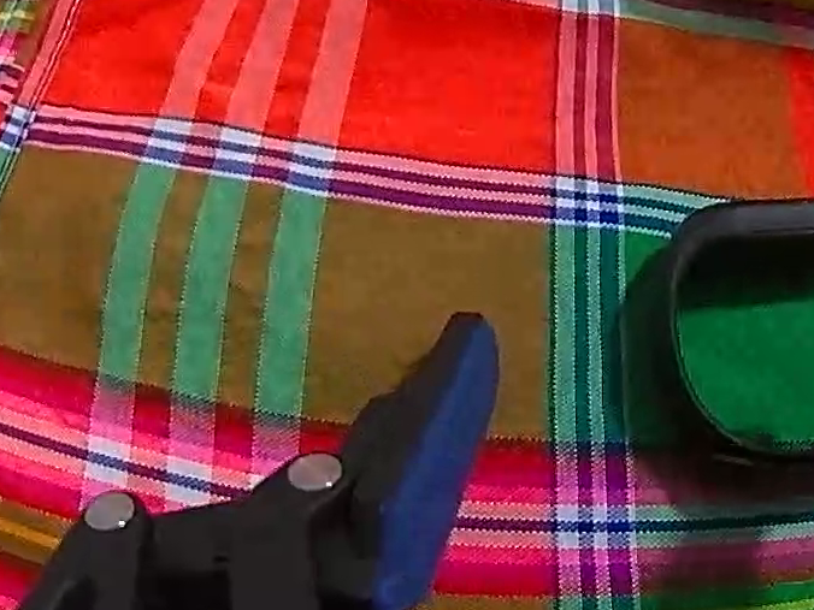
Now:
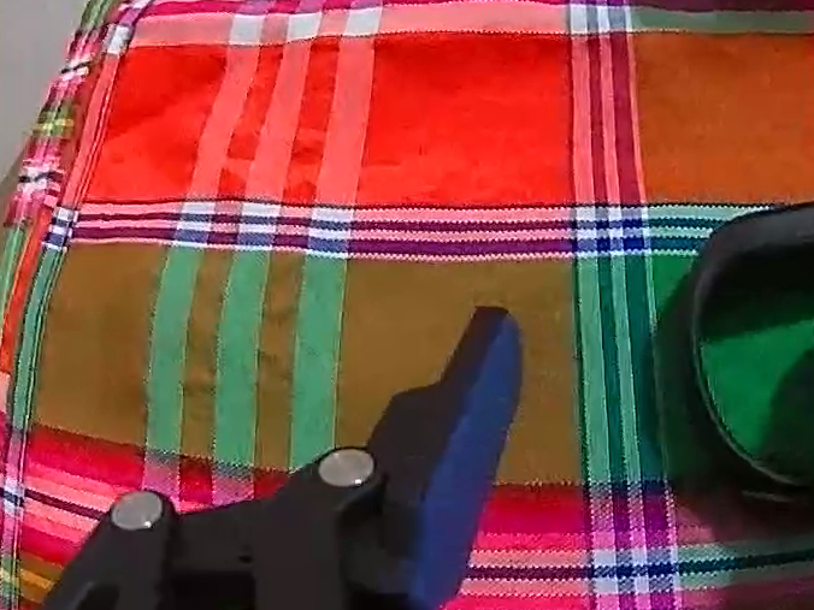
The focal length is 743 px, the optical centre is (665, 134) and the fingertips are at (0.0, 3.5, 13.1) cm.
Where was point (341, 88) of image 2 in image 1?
[331, 26]
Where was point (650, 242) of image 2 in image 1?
[624, 218]
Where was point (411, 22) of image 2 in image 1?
out of view
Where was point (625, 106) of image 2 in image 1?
[607, 87]
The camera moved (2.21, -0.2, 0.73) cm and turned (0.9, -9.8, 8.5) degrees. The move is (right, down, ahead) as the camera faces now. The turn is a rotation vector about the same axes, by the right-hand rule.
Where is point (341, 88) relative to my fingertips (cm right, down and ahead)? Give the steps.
Match in image 1: (331, 26)
Lens distortion: noticeable, but triangulation still works here
Corrected for the turn = (331, 26) rotated by (-0.9, 9.8, -8.5) degrees = (464, 82)
Disparity in x = 464 - 341 = 123 px
Pixels from centre = 464 - 665 = -201 px
Depth = (focal length × move right - pixels from centre × move ahead) / disparity = (743 × 2.21 - (-201) × 0.73) / 123 = (1642.03 - (-146.73)) / 123 = 1788.76 / 123 = 14.5 cm
Right of the camera ≈ -6.8 cm
Down from the camera ≈ -1.0 cm
From the fingertips = (right, down, depth) - fingertips = (-6.8, -1.0, 14.5) - (0.0, 3.5, 13.1) = (-6.8, -4.5, 1.4) cm
Between the fingers? no
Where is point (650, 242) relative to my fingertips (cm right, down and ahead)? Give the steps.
Match in image 1: (624, 218)
Lens distortion: small
Corrected for the turn = (624, 218) rotated by (-0.9, 9.8, -8.5) degrees = (765, 226)
Disparity in x = 765 - 650 = 115 px
Pixels from centre = 765 - 665 = 100 px
Depth = (focal length × move right - pixels from centre × move ahead) / disparity = (743 × 2.21 - 100 × 0.73) / 115 = (1642.03 - 73) / 115 = 1569.03 / 115 = 13.6 cm
Right of the camera = (x - centre x) × depth / focal length = (650 - 665) × 13.6 / 743 = -0.3 cm
Down from the camera = (y - centre y) × depth / focal length = (242 - 134) × 13.6 / 743 = 2.0 cm
From the fingertips = (right, down, depth) - fingertips = (-0.3, 2.0, 13.6) - (0.0, 3.5, 13.1) = (-0.3, -1.5, 0.5) cm
Between the fingers? maybe
